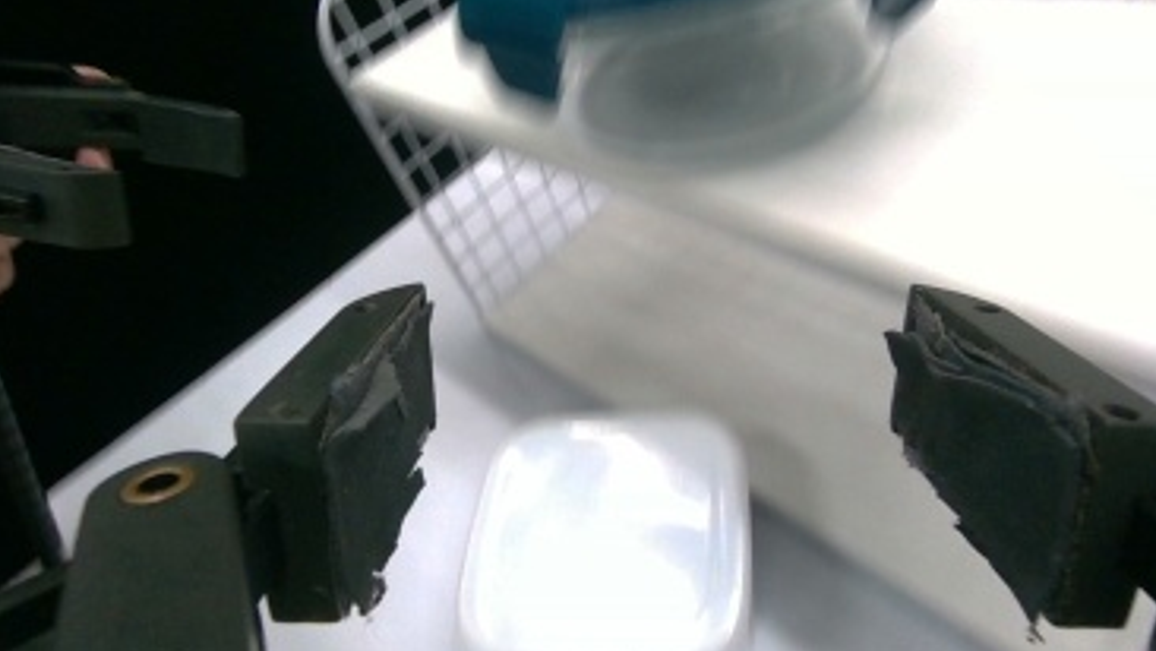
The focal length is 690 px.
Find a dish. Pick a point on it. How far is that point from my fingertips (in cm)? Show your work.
Where the fingertips would meet: pixel (659, 330), depth ≈ 11.2 cm
Dish: pixel (608, 538), depth ≈ 29.5 cm
Ahead = object depth - fingertip depth = 29.5 - 11.2 = 18.3 cm
Right of the fingertips ≈ -0.8 cm
Down from the fingertips ≈ 10.0 cm
Total distance = √(ahead² + right² + down²) = √(18.3² + (-0.8)² + 10.0²) = 20.9 cm
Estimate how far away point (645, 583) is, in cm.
27.7
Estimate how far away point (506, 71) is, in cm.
20.6
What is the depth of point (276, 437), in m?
0.07
